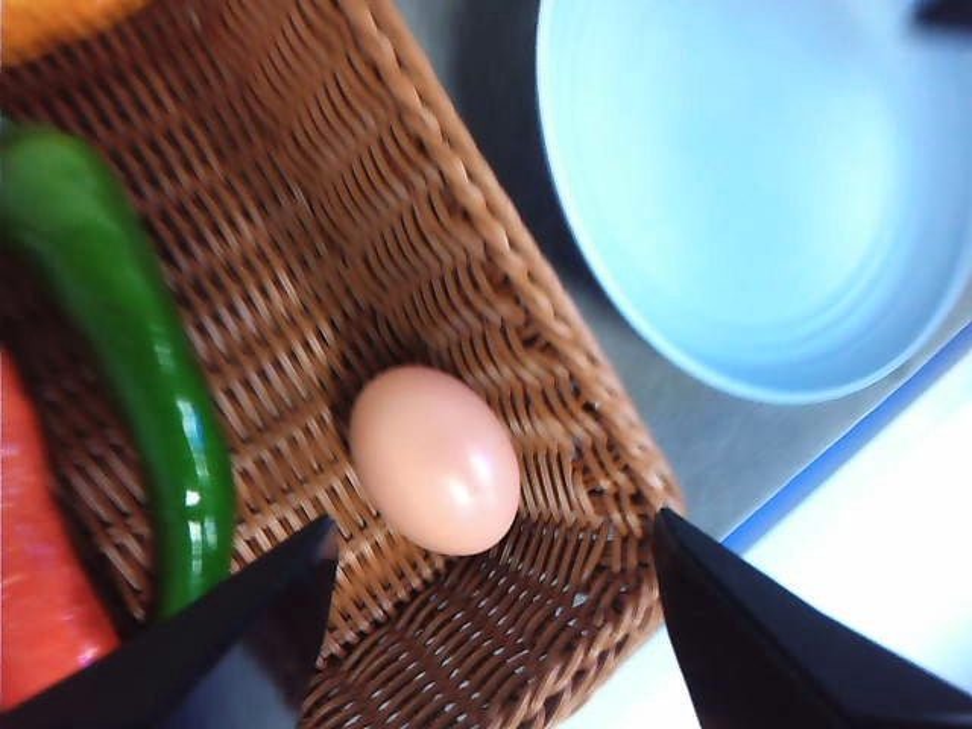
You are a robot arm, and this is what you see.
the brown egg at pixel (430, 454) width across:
5.8 cm
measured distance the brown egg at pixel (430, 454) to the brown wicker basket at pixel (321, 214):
8.7 cm
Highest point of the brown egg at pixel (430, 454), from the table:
4.8 cm
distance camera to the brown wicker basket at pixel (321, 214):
22.1 cm
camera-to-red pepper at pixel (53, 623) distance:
16.2 cm
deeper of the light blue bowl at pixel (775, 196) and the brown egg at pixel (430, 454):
the light blue bowl
